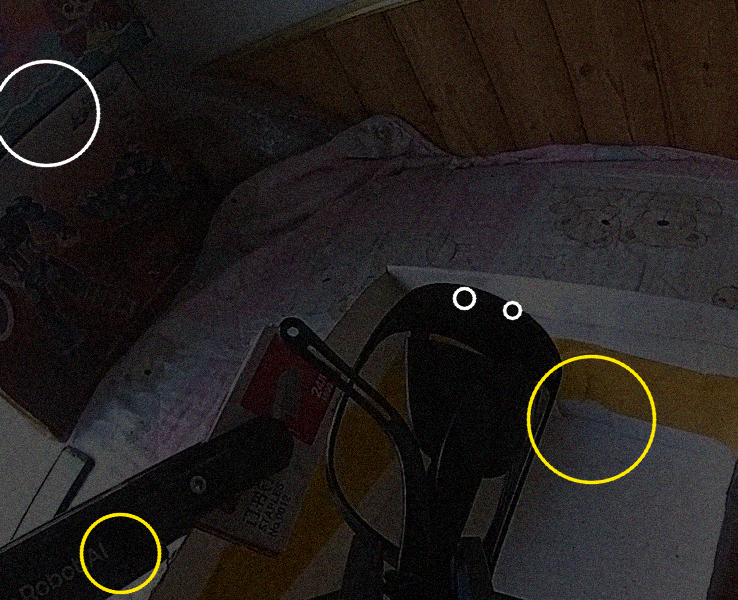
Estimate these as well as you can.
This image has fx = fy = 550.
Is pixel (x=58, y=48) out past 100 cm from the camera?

no

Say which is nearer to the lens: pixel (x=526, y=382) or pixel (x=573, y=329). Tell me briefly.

Pixel (x=526, y=382) is nearer.

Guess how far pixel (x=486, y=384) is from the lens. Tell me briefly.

It's roughly 12.4 cm from the lens.

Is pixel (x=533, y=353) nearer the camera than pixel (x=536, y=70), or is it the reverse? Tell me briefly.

Pretty sure it's pixel (x=533, y=353).

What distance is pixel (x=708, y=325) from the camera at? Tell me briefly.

Looks like 21.0 cm.

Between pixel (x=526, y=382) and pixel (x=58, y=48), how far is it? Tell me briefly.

Close to 80.9 cm.

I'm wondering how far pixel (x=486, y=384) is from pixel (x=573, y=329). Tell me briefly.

Best guess: 16.9 cm.

